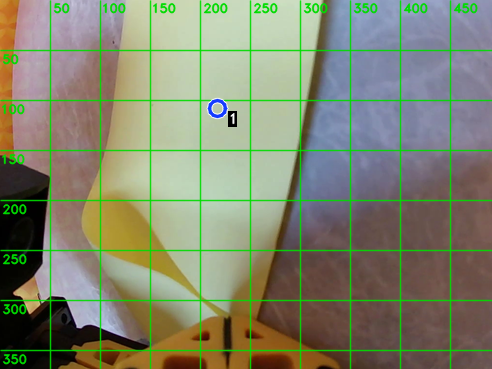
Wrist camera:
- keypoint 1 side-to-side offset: 3 millimeters left
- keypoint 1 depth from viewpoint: 87 millimeters
